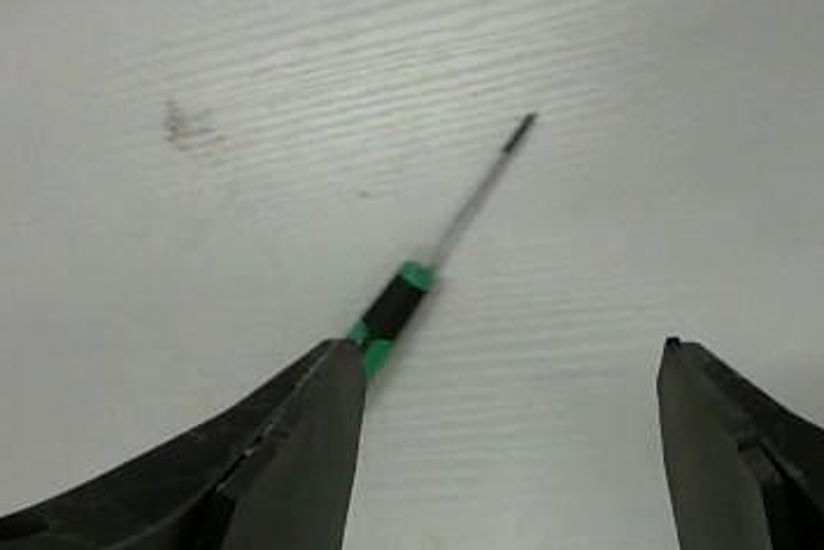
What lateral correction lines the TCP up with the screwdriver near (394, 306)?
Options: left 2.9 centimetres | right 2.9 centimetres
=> left 2.9 centimetres
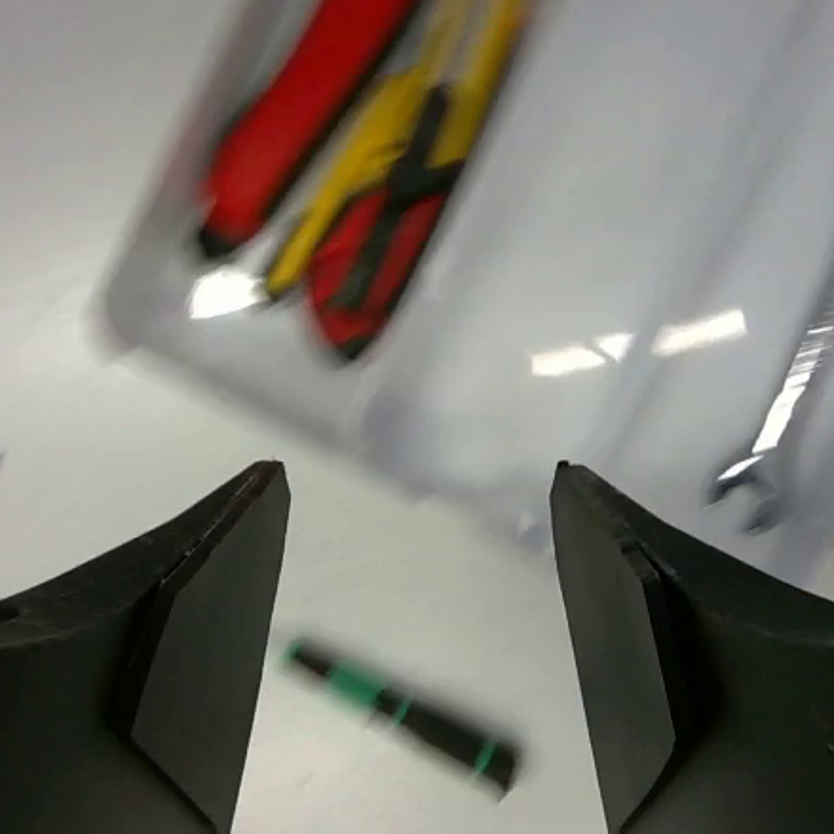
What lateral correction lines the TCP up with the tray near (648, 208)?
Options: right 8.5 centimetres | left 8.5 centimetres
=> right 8.5 centimetres
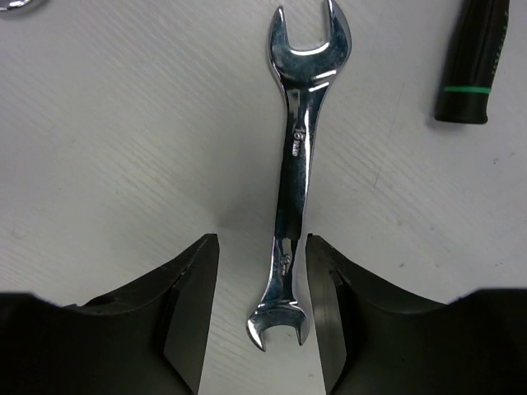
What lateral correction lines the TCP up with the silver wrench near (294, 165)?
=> Right 1.5 centimetres
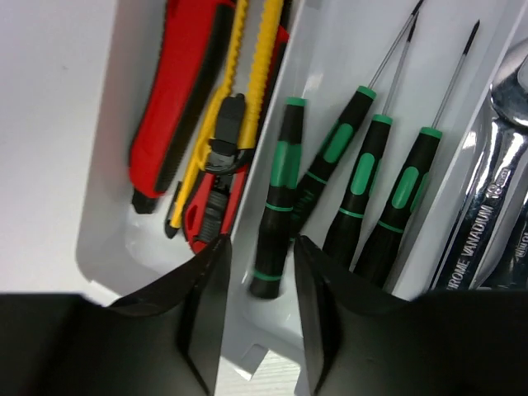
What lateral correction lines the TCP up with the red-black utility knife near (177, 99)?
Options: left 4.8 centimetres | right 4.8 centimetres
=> left 4.8 centimetres
